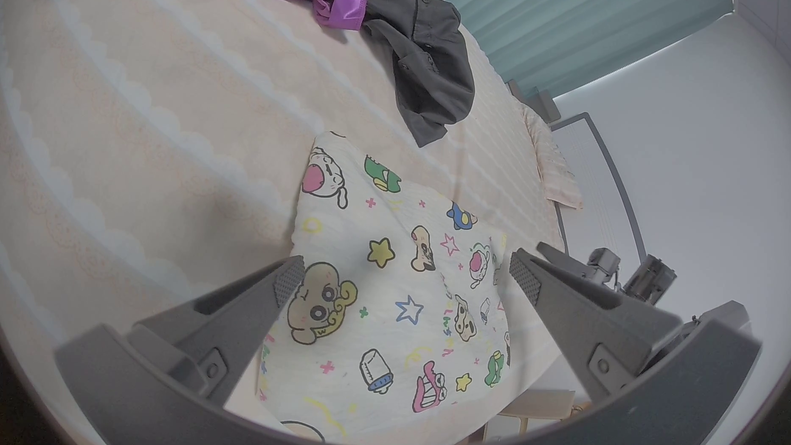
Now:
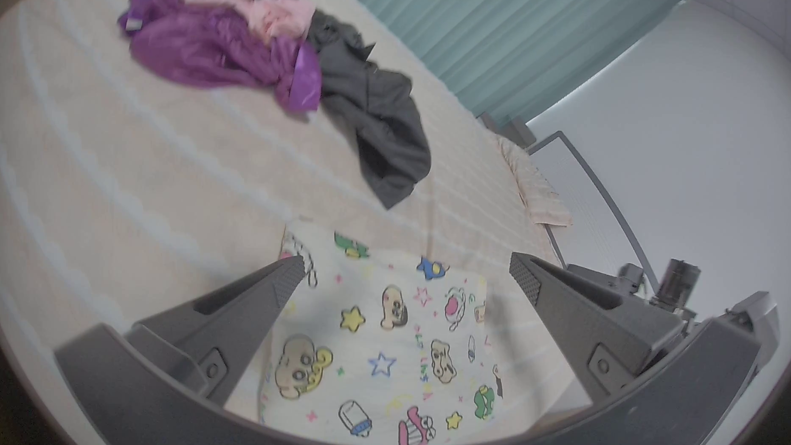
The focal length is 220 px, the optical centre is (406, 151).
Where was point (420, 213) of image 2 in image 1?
[450, 159]
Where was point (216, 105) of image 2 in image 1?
[249, 9]
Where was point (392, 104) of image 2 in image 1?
[440, 35]
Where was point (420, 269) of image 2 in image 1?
[450, 215]
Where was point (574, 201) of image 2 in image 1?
[588, 186]
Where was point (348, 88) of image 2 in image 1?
[395, 11]
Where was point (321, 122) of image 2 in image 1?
[359, 45]
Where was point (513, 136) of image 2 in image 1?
[539, 109]
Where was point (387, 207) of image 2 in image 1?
[419, 145]
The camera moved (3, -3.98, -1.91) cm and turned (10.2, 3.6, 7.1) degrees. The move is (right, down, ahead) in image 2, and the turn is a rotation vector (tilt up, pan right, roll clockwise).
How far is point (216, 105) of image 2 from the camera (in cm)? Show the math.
In image 1: (249, 9)
Lens distortion: too large to triangulate
Estimated depth ≈ 19.8 cm
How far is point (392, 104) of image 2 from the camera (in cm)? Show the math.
In image 1: (440, 35)
Lens distortion: too large to triangulate
Estimated depth ≈ 31.8 cm
